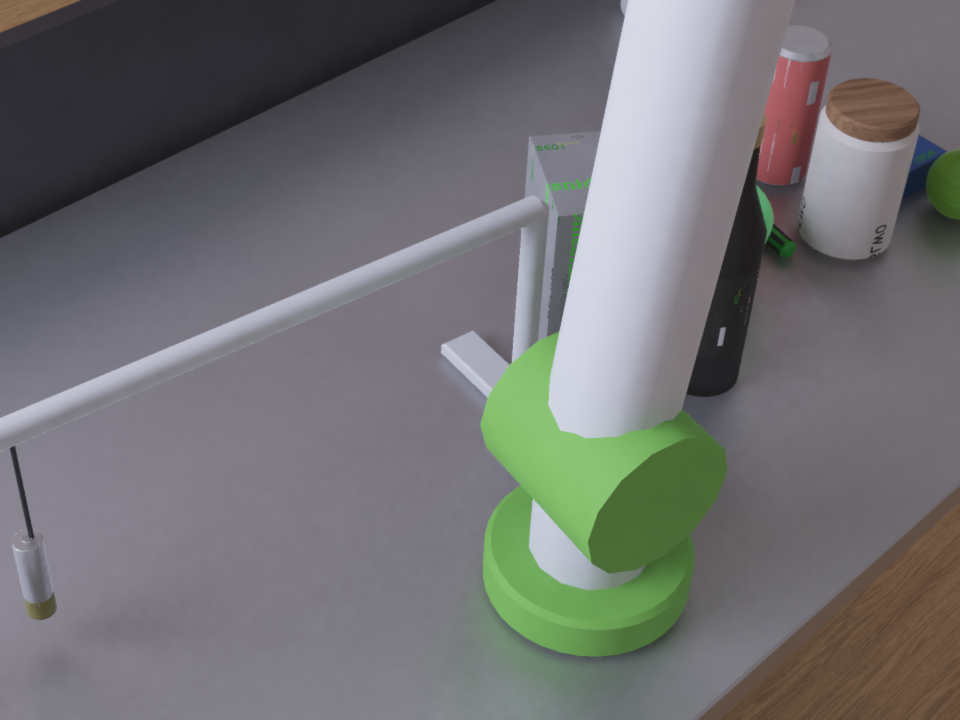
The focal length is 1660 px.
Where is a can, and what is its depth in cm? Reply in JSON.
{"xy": [793, 106], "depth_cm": 138.3}
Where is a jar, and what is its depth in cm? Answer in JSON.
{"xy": [858, 168], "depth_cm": 130.5}
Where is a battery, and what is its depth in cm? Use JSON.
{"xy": [34, 574], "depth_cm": 99.8}
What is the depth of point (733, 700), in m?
1.064
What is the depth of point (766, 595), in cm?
110.5
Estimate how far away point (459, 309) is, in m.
1.307
